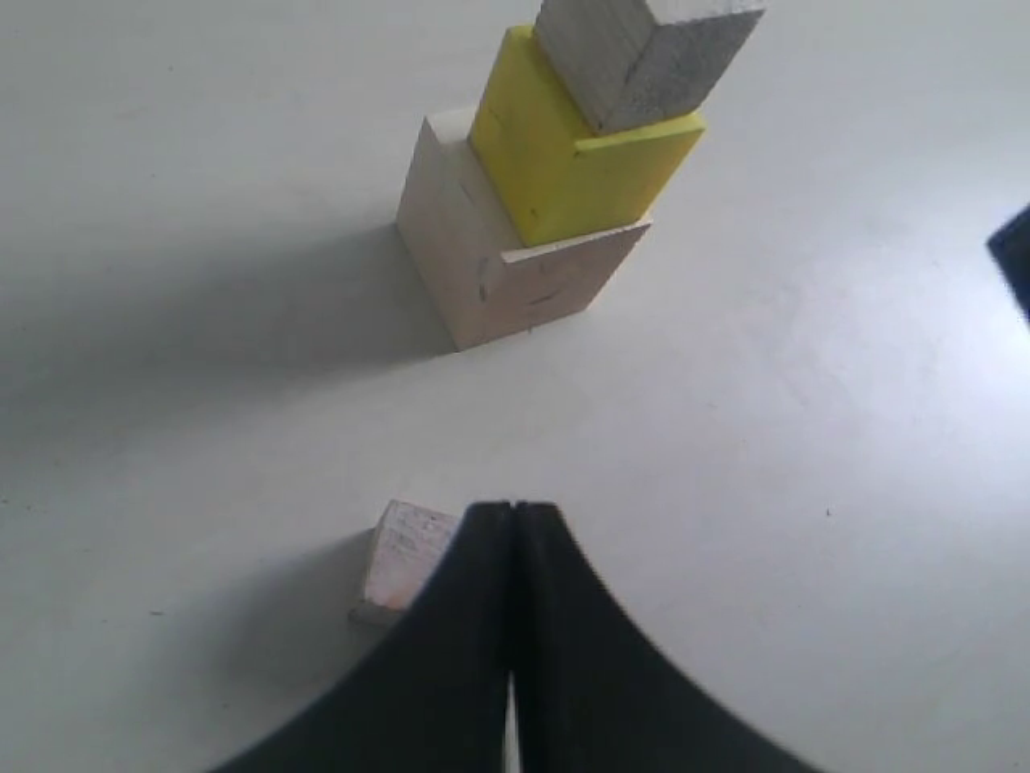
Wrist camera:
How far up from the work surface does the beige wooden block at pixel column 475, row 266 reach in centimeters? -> 8.0
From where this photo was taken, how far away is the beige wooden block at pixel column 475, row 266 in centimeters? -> 34.4
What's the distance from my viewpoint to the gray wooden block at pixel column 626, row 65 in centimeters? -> 26.1
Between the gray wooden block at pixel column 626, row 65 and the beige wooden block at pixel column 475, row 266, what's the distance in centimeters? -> 11.4
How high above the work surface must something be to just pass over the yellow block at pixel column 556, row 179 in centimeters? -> 14.2
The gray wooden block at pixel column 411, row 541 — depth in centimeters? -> 29.9
